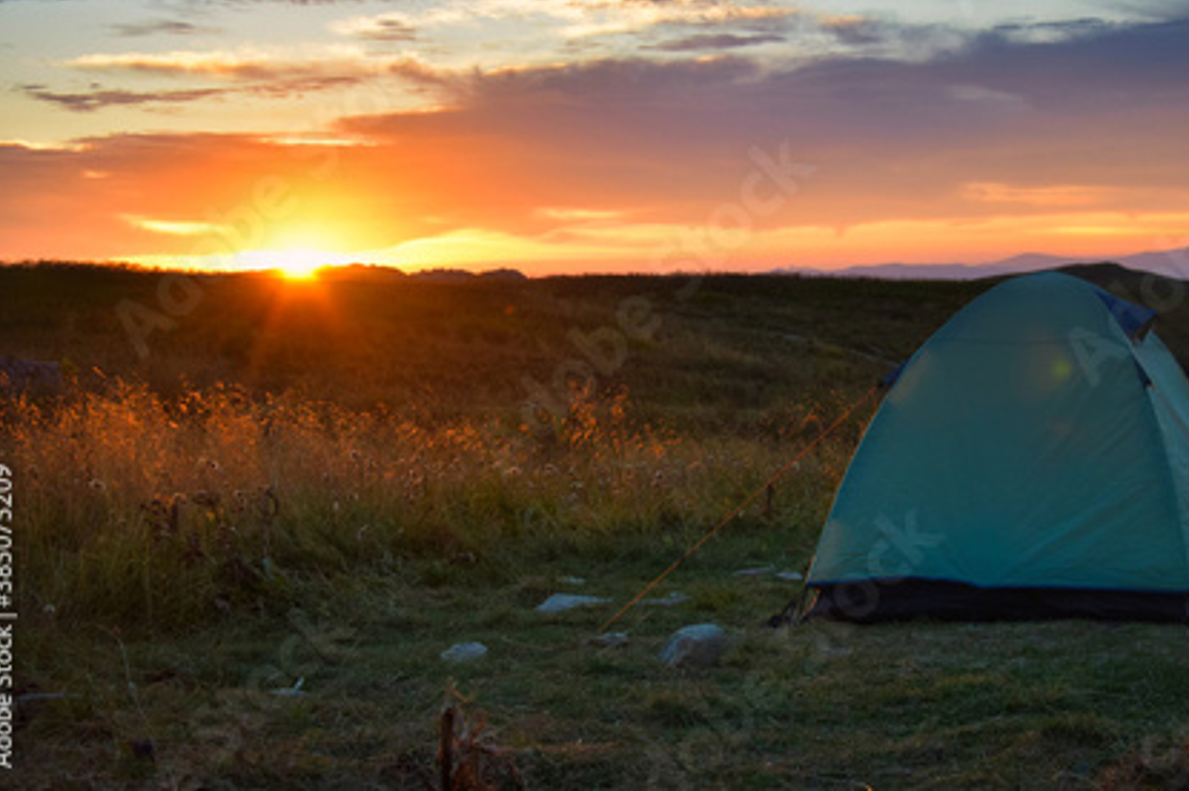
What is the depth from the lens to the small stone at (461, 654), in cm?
686.7
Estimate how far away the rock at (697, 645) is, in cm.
661.7
